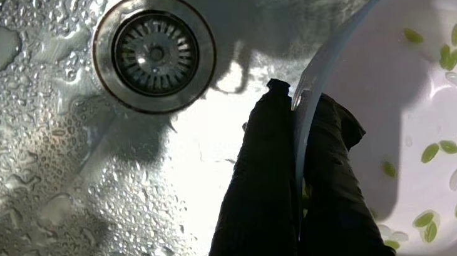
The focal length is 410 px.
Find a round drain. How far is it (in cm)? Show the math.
Position in the image: (154, 44)
Edge pixels: (93, 53), (215, 53)
Size in the image = 215 − 93 = 122 px
Physical size ≈ 11.2 cm
Depth = focal length × physical size ÷ size in the image = 410 × 11.2 ÷ 122 = 37.6 cm
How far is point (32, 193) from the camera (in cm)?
40.0
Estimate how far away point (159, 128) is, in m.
0.401
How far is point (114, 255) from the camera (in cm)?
43.1
